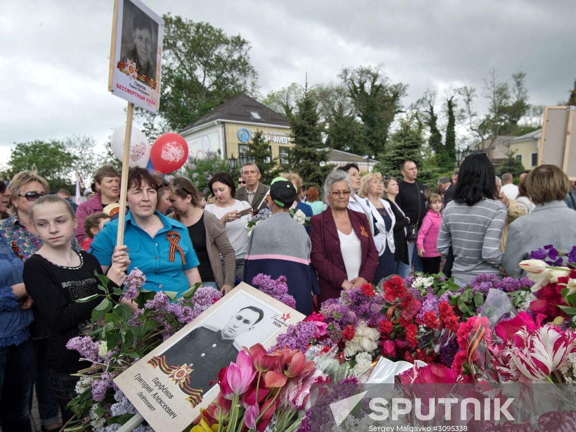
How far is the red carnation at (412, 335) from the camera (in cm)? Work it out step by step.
Edges: (410, 323), (412, 347)
Physical size ≈ 9.2 cm
Size in the image = √((412 − 410)² + (347 − 323)²) = 24 px
Focal length ≈ 390 px
Distance from the camera = focal length × physical size ÷ size in the image = 390 × 9.2 ÷ 24 = 149.5 cm
